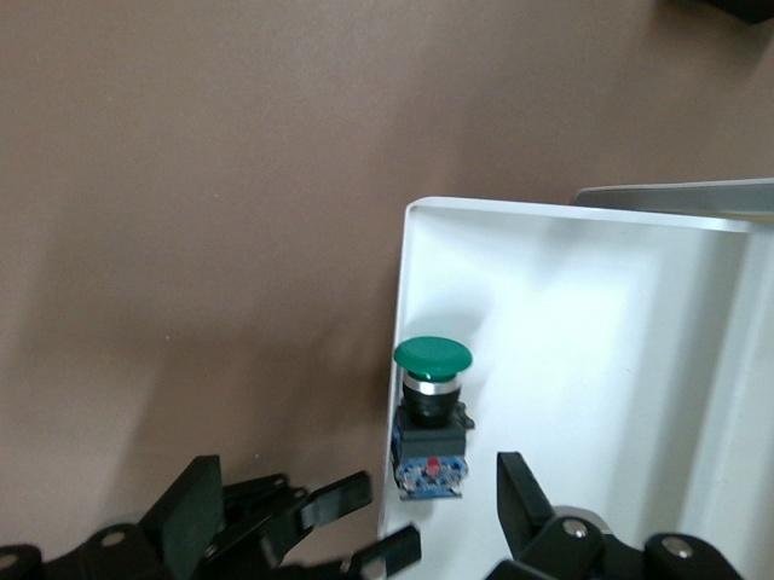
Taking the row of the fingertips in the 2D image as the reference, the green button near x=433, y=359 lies above it.
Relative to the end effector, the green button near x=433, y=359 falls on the right.
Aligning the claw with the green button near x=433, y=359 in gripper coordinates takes 3 centimetres to the right and 2 centimetres up.
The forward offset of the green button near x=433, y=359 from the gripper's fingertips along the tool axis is 6 centimetres.
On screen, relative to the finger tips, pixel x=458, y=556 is lower.
